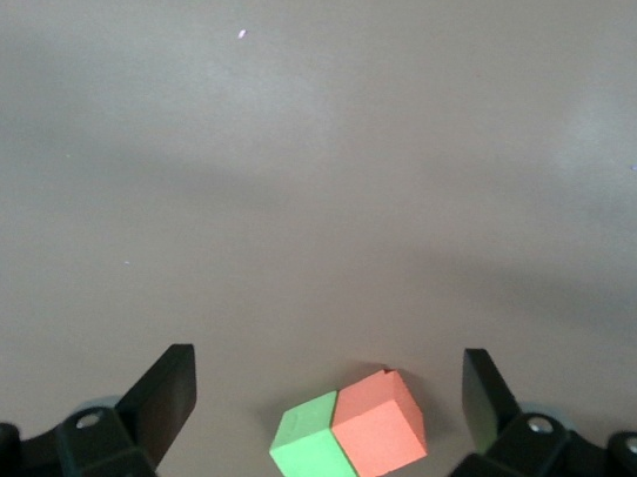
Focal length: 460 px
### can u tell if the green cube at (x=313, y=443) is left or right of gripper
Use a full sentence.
In the photo, the green cube at (x=313, y=443) is found to the left of the gripper.

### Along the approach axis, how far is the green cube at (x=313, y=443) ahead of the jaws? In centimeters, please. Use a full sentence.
For the fingertips to be even with the green cube at (x=313, y=443), the arm must advance 21.3 cm.

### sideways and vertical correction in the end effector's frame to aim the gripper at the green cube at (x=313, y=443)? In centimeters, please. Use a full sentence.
The alignment correction needed for the green cube at (x=313, y=443) in the end effector's frame is 2.9 cm left and 16.7 cm down.

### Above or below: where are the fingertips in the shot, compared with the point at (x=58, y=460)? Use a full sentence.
In the shot, the fingertips are above the point at (x=58, y=460).

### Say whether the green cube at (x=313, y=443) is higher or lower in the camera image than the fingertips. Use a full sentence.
The green cube at (x=313, y=443) is lower in the camera image.

